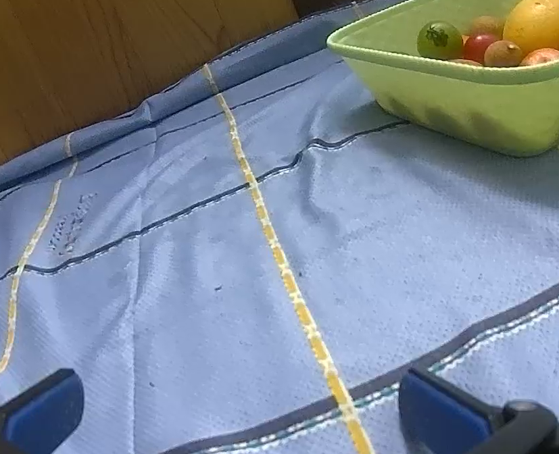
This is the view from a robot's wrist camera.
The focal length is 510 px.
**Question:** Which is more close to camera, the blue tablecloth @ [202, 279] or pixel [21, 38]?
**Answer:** the blue tablecloth @ [202, 279]

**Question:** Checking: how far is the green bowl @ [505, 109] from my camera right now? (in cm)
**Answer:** roughly 20.2 cm

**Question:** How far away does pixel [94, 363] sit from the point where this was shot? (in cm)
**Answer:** roughly 20.5 cm

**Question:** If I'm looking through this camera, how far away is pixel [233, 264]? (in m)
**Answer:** roughly 0.232 m

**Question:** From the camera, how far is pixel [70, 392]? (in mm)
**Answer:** roughly 119 mm

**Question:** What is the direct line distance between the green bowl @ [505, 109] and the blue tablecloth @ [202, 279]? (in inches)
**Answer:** roughly 6.2 in

